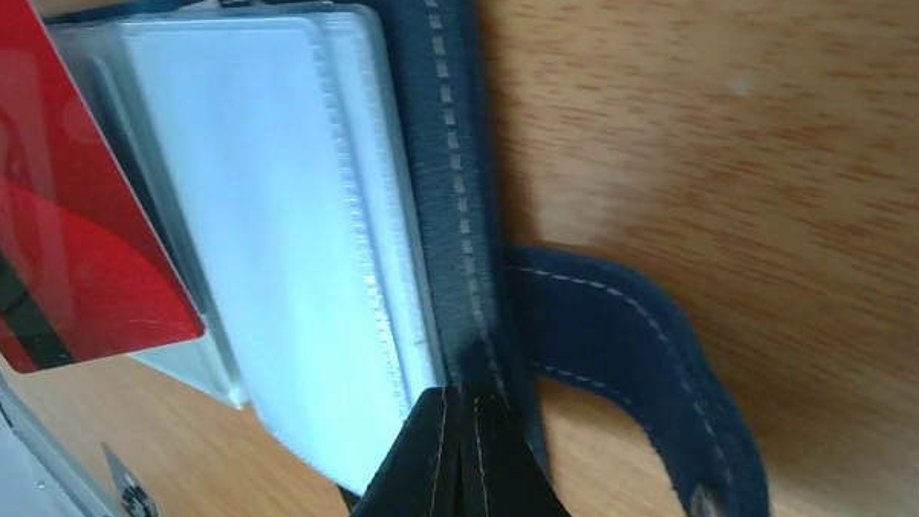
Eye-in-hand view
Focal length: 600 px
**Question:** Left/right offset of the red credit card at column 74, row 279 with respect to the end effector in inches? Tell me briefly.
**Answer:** Looks like 3.3 inches to the left.

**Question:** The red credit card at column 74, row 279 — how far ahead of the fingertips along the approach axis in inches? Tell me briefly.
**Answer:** 1.5 inches forward.

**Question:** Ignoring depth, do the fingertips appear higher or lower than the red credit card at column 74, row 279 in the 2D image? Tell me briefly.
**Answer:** The fingertips are lower in the 2D image.

